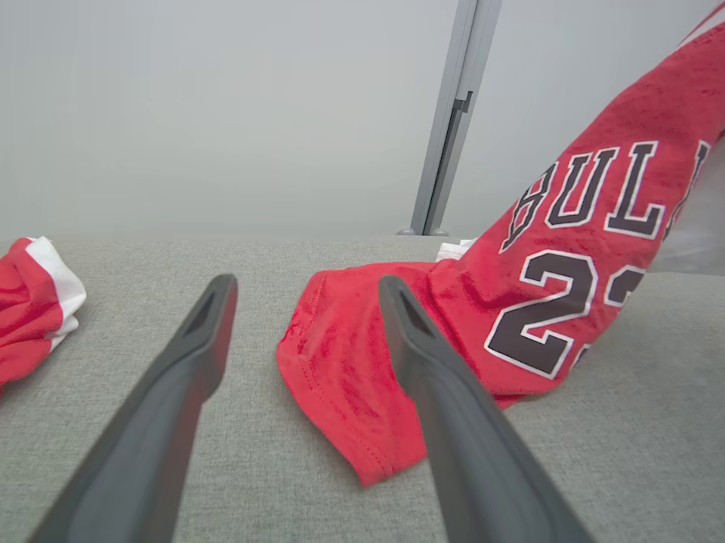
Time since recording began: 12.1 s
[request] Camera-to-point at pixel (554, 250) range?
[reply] approx. 245mm
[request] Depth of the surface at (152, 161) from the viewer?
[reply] approx. 618mm
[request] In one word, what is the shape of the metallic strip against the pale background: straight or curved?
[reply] Straight
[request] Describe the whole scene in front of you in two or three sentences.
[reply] Red cloth with black, white-outlined lettering and numbers lies partly on a grey surface and rises toward the upper right. Another piece of red and white cloth is at the left edge. Behind them is a plain pale wall or panel with a metallic strip running up it, and your two gripper fingers reach in from below.
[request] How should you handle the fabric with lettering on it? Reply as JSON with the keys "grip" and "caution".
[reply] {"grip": "pinch a fold of the cloth between both fingers", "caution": "lift slowly so the fabric does not snag or stretch"}
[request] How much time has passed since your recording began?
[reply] 12.1 seconds
